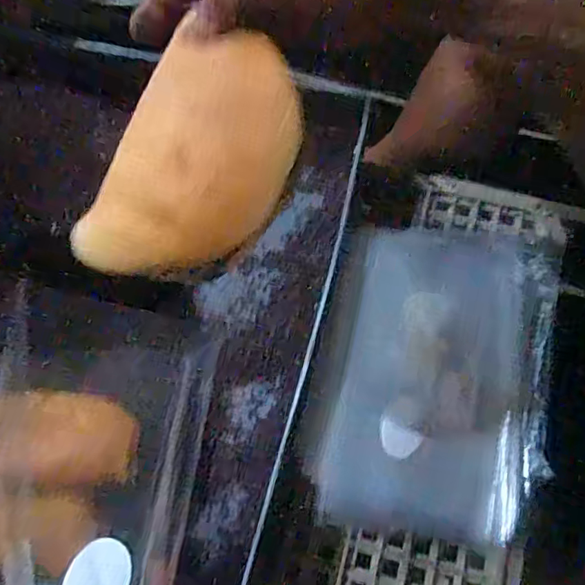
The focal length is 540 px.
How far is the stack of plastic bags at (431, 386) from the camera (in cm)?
45.6
